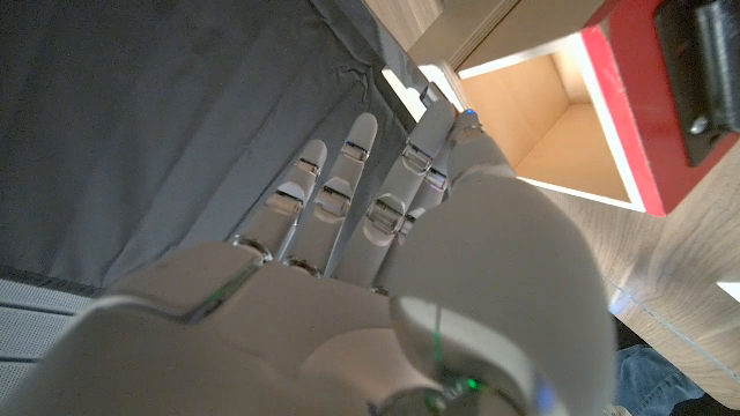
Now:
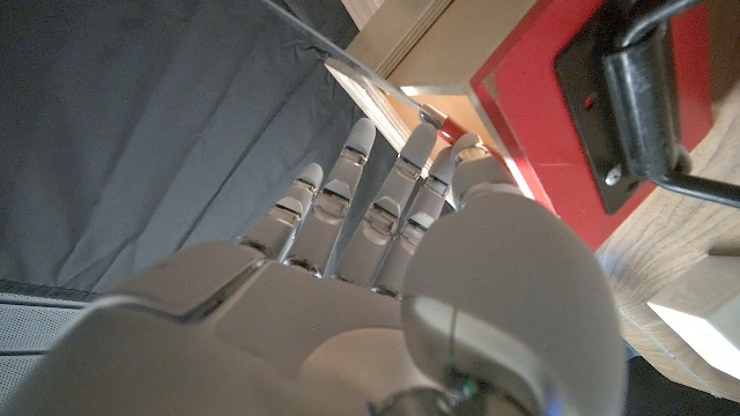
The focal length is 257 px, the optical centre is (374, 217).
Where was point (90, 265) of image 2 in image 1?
[133, 268]
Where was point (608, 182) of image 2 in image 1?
[694, 130]
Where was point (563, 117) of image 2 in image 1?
[658, 64]
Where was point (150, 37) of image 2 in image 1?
[216, 59]
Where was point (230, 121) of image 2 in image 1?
[274, 135]
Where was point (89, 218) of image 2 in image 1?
[140, 222]
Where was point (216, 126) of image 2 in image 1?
[262, 139]
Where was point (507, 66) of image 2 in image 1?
[617, 14]
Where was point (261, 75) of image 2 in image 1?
[306, 94]
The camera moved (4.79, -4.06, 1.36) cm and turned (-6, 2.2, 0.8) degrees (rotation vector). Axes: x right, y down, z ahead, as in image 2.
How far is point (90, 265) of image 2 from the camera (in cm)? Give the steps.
Match in image 1: (133, 268)
Lens distortion: small
Without the rotation = (133, 268) rotated by (6, -2.2, -0.8) degrees = (118, 245)
Parallax in x = 118 - 90 = 28 px
Pixels from centre = 118 - 374 = -256 px
Depth = (focal length * move right - pixels from centre * move ahead) / parallax = (257 * 4.79 - (-256) * 1.36) / 28 = (1231.03 - (-348.16)) / 28 = 1579.19 / 28 = 56.4 cm
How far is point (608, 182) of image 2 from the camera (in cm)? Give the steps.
Match in image 1: (694, 130)
Lens distortion: small
Without the rotation = (694, 130) rotated by (6, -2.2, -0.8) degrees = (681, 99)
Parallax in y = 99 - 182 = -83 px
Pixels from centre = 99 - 217 = -118 px
Depth = (focal length * move down - pixels from centre * move ahead) / parallax = (257 * (-4.06) - (-118) * 1.36) / (-83) = (-1043.42 - (-160.48)) / (-83) = -882.94 / (-83) = 10.6 cm
